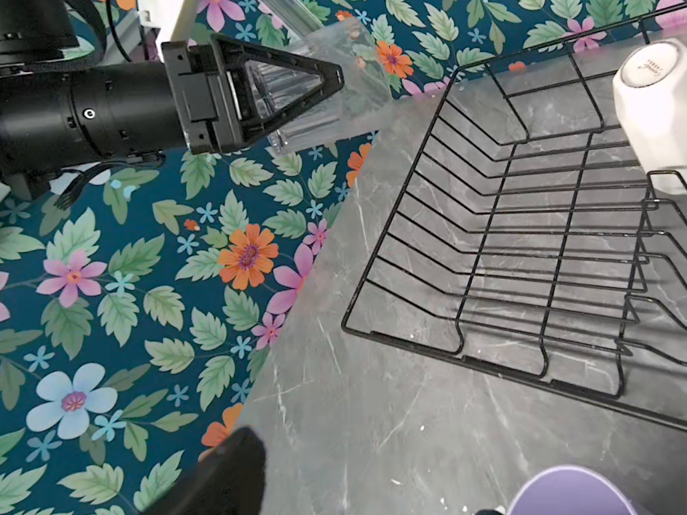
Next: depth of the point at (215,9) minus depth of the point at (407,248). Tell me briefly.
Roughly 138 millimetres.
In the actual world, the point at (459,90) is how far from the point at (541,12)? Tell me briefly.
They're about 218 millimetres apart.
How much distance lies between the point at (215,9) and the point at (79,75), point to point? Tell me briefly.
approx 536 millimetres
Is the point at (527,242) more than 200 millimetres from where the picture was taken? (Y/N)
Y.
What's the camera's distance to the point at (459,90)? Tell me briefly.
About 736 millimetres.
